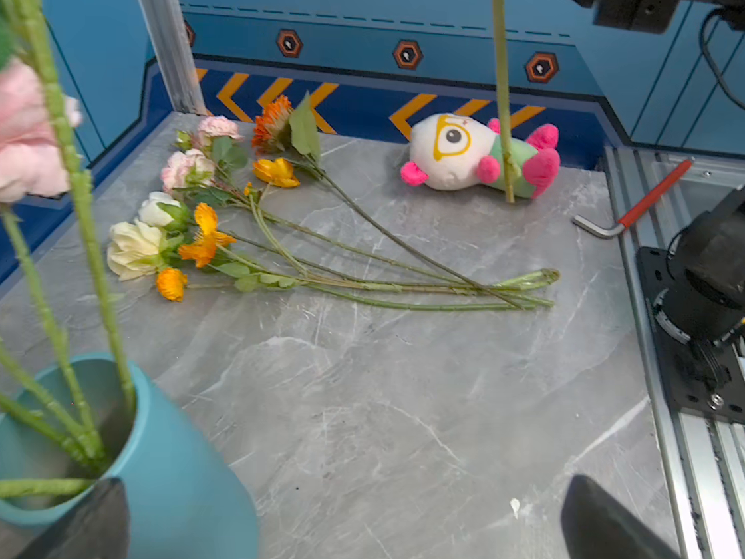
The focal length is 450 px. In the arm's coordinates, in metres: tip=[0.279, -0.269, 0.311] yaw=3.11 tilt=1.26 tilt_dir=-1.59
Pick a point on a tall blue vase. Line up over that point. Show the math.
Tall blue vase: pixel (191, 525)
Going straight down, the gripper lands: below the picture
Offset right in the picture ≈ -0.086 m
Offset up in the picture ≈ 0.043 m
Picture right, in the arm's axes = (cos(yaw), sin(yaw)) = (cos(3.11), sin(3.11)) = (-1.000, 0.032)
Picture up, in the arm's axes = (-sin(yaw), cos(yaw)) = (-0.032, -1.000)
Move = offset right × picture right + offset up × picture up = -0.086 × (-1.000, 0.032) + 0.043 × (-0.032, -1.000) = (0.085, -0.046) m
Goal = tip + move = (0.279, -0.269) + (0.085, -0.046) = (0.364, -0.315) m
Length of the move = √(0.085² + (-0.046)²) = 0.097 m
Already lined up (within 0.02 m)? 0.097 ≥ 0.02, so no
